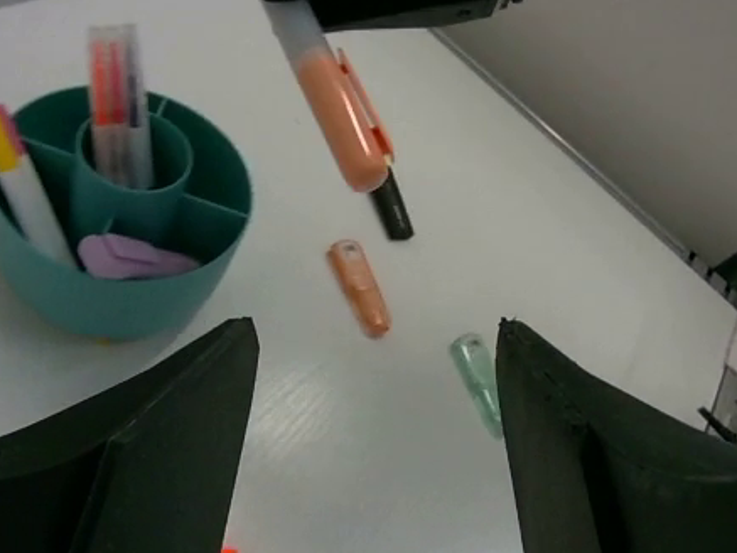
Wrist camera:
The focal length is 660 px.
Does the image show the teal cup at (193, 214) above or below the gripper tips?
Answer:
Above.
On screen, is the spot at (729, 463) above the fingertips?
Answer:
No.
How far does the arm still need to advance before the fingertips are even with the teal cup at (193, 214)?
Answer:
About 20.2 cm.
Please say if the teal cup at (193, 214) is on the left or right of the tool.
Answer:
left
